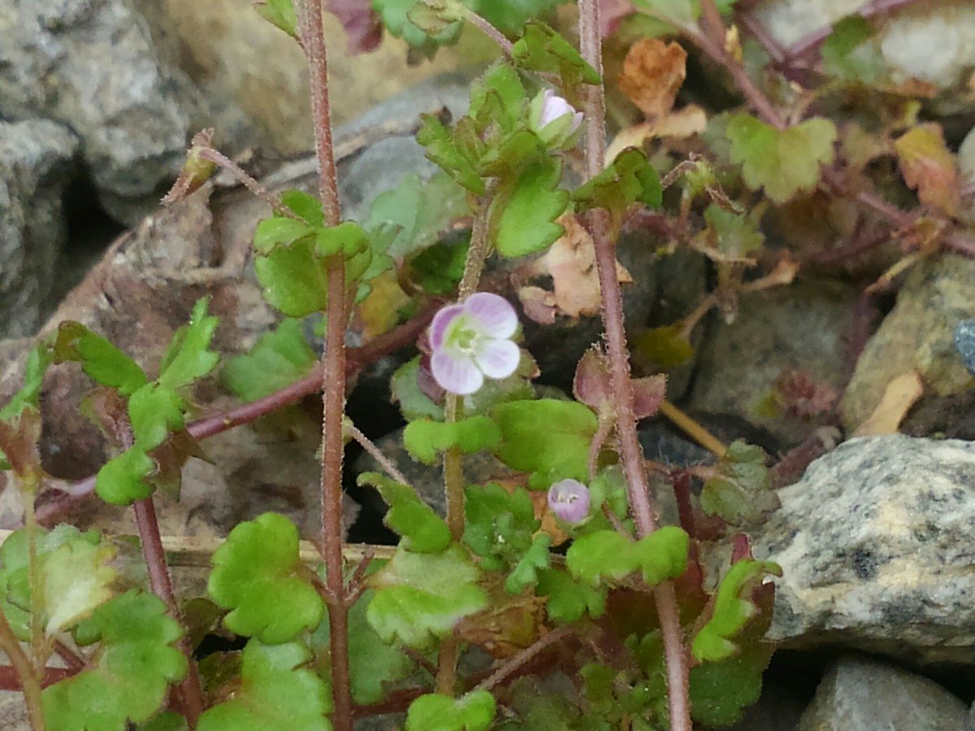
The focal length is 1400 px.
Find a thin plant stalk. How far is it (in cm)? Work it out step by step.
Position in the image: (452, 415)
Edges: (440, 692), (479, 200)
Span in pixels = sqrt((479 - 440)^2 + (692 - 200)^2) = 494 px
Actual span ≈ 3.1 cm
Depth = focal length * actual span / span in pixels = 1400 * 3.1 / 494 = 8.8 cm
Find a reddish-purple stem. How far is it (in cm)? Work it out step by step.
Position in the image: (259, 407)
Edges: (37, 515), (440, 305)
Span in pixels = sqrt((440 - 37)^2 + (515 - 305)^2) = 454 px
Actual span ≈ 3.4 cm
Depth = focal length * actual span / span in pixels = 1400 * 3.4 / 454 = 10.5 cm
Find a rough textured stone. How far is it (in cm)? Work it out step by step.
Position in the image: (881, 700)
Edges: (816, 696), (964, 706)
Span in pixels = sqrt((964 - 816)^2 + (706 - 696)^2) = 148 px
Actual span ≈ 1.0 cm
Depth = focal length * actual span / span in pixels = 1400 * 1.0 / 148 = 9.5 cm
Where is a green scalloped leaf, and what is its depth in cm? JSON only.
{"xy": [264, 580], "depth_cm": 8.4}
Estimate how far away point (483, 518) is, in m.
0.089
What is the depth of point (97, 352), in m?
0.095
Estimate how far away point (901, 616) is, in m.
0.092
